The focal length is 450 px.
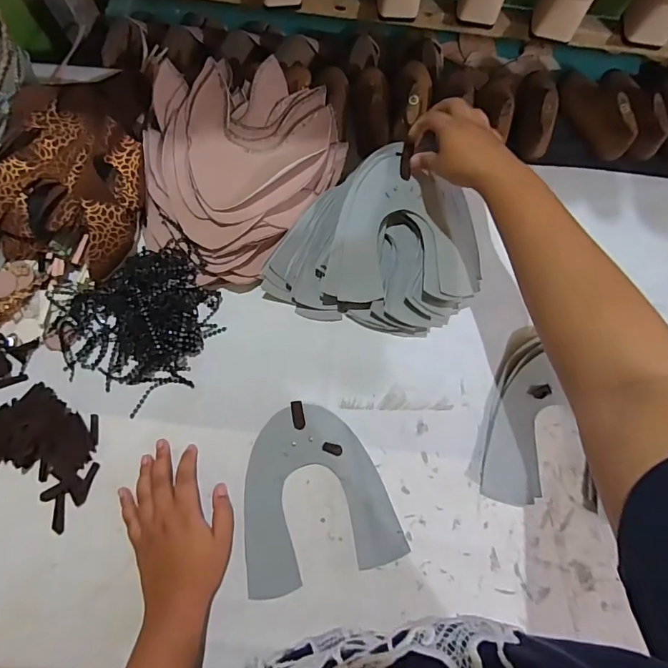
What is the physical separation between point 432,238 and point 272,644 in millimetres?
424

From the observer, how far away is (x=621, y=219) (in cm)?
55.3

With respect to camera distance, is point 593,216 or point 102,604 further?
point 593,216

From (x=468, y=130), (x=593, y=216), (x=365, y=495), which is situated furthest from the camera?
(x=593, y=216)

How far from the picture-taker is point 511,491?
0.480 metres

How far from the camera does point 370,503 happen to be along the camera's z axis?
1.552 ft

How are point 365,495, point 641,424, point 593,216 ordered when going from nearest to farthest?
point 641,424 → point 365,495 → point 593,216

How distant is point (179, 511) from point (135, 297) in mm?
224

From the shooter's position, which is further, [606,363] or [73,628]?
[73,628]

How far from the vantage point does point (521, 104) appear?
0.558 metres

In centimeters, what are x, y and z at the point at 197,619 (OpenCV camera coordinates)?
(-11.9, 23.9, 40.7)

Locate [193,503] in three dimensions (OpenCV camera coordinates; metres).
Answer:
(-0.137, 0.159, 0.443)

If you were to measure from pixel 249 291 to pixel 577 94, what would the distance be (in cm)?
48.3

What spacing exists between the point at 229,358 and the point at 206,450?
0.323 feet

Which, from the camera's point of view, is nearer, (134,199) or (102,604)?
(102,604)

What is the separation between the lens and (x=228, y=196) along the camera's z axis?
483 millimetres

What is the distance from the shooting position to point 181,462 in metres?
0.454

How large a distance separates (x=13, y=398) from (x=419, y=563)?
45.1 centimetres

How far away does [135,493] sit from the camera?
1.496ft

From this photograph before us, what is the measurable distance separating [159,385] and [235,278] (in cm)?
14.3

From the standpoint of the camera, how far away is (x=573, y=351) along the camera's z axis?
0.342 metres

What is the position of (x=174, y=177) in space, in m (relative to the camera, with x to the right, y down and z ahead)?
(-0.190, -0.186, 0.495)

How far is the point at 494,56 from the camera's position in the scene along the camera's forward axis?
0.768m
